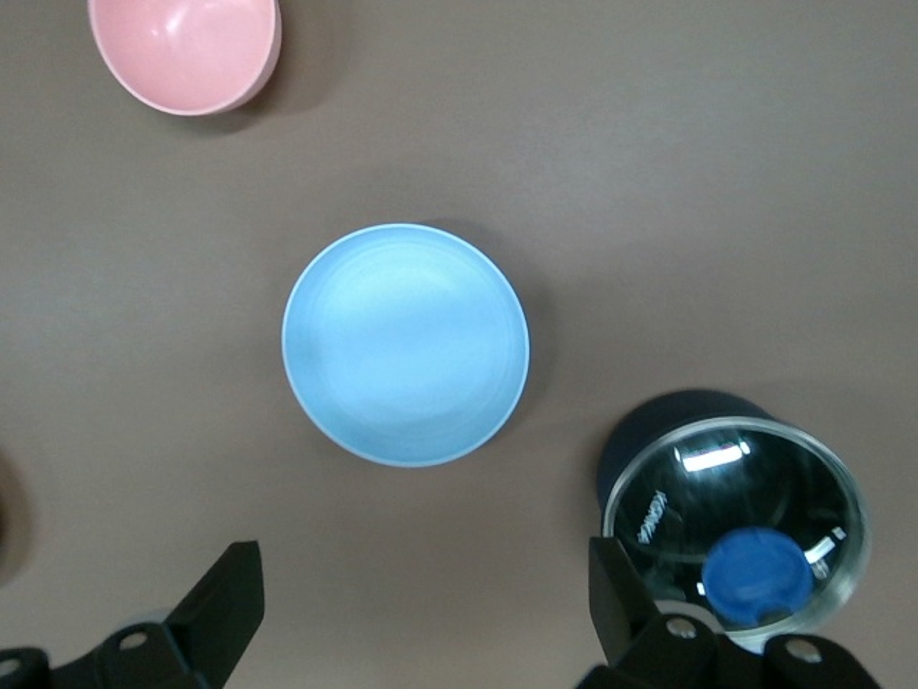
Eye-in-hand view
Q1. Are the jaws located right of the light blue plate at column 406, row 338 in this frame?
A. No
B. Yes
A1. B. Yes

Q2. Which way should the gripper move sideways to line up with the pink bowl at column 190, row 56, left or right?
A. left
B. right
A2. A. left

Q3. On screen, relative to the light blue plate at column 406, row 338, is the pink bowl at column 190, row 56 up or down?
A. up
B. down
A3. A. up

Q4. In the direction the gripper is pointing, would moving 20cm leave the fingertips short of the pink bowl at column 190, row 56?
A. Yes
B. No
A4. A. Yes

